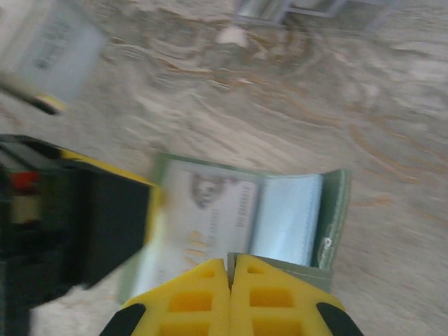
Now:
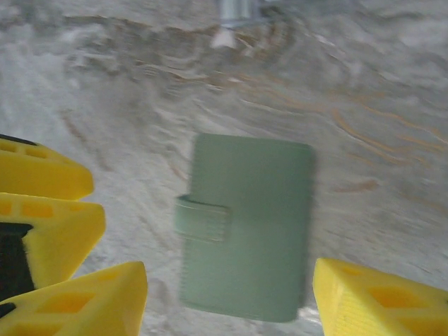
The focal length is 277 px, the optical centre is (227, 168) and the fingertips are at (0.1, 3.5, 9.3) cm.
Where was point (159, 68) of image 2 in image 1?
[145, 52]
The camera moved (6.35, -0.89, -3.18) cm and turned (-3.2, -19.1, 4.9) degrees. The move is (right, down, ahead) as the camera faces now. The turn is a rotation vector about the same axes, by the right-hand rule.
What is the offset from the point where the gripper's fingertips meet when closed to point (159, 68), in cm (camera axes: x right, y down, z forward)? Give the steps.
In image 1: (145, 52)
Lens distortion: small
Corrected for the turn = (145, 52) rotated by (3.2, 19.1, -4.9) degrees = (229, 43)
Parallax in x = 229 − 159 = 70 px
Pixels from centre = 229 − 227 = 2 px
Depth = (focal length × move right − pixels from centre × move ahead) / parallax = (277 × 6.35 − 2 × (-3.18)) / 70 = (1758.95 − (-6.36)) / 70 = 1765.31 / 70 = 25.2 cm
Right of the camera = (x − centre x) × depth / focal length = (159 − 227) × 25.2 / 277 = -6.2 cm
Down from the camera = (y − centre y) × depth / focal length = (68 − 168) × 25.2 / 277 = -9.1 cm
From the fingertips = (right, down, depth) − fingertips = (-6.2, -9.1, 25.2) − (0.1, 3.5, 9.3) = (-6.3, -12.6, 15.9) cm
Would the fingertips close on that exact spot? no
